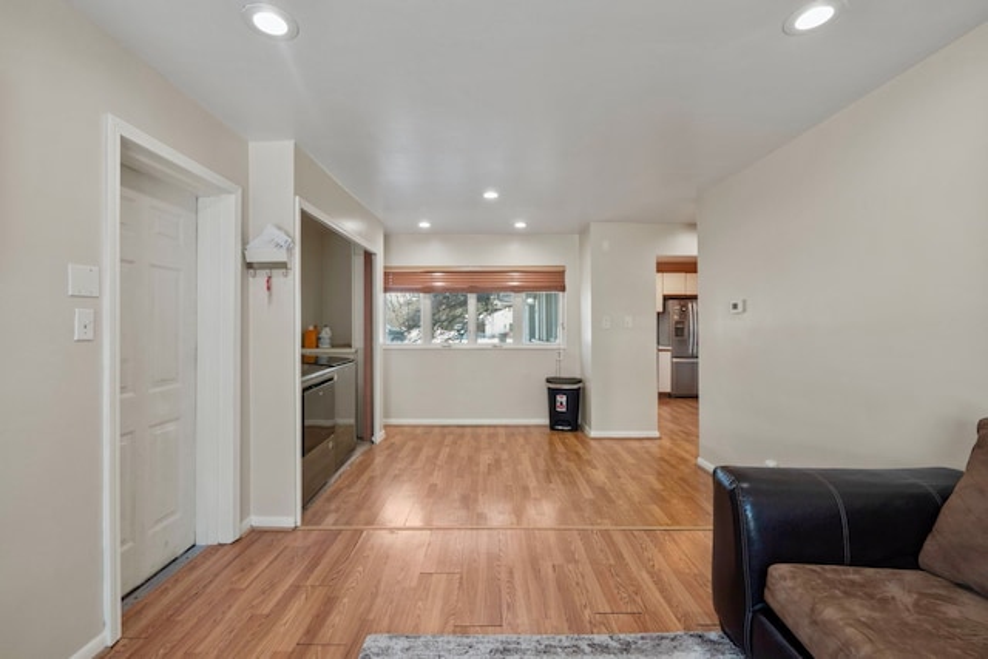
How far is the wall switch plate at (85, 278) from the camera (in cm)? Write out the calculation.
Edge pixels: (83, 264), (83, 297)
Actual size ≈ 11.9 cm
Size in pixels = 297 − 264 = 33 px
Focal length ≈ 410 px
Depth = focal length × actual size / size in pixels = 410 × 11.9 / 33 = 147.8 cm
